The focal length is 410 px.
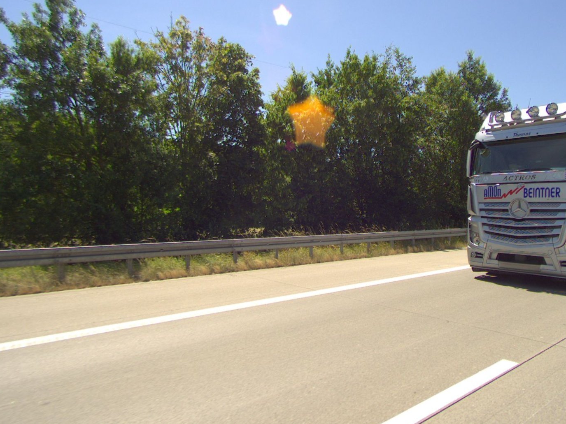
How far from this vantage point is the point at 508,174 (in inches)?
332

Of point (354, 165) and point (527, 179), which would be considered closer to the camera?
point (527, 179)

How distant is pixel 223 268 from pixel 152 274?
64.6 inches

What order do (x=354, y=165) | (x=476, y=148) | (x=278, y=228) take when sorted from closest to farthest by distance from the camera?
(x=476, y=148), (x=278, y=228), (x=354, y=165)

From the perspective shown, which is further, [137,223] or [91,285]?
[137,223]

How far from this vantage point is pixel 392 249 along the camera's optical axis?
14.0 m

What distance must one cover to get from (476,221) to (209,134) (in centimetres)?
1276

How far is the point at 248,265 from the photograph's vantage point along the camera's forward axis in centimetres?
1049

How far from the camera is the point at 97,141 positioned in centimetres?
1243

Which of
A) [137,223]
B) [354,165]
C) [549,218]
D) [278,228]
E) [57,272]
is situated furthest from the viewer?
[354,165]

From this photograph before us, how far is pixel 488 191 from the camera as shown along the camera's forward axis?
8.87m

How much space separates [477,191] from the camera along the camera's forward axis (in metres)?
9.04

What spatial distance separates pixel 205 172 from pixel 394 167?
32.6 ft

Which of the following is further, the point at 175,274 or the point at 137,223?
the point at 137,223

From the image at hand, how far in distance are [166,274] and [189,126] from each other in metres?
7.42

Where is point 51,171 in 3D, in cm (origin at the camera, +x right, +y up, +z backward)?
(-665, 112, -1209)

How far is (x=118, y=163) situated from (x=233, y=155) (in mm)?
3987

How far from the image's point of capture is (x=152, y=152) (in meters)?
13.9

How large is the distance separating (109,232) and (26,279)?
4.32m

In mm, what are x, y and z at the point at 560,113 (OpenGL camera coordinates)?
(5388, 1851, -7703)

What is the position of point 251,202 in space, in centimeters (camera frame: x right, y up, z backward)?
(-131, 36, -1716)

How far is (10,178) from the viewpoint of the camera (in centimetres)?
1136

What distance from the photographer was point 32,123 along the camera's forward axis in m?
13.0
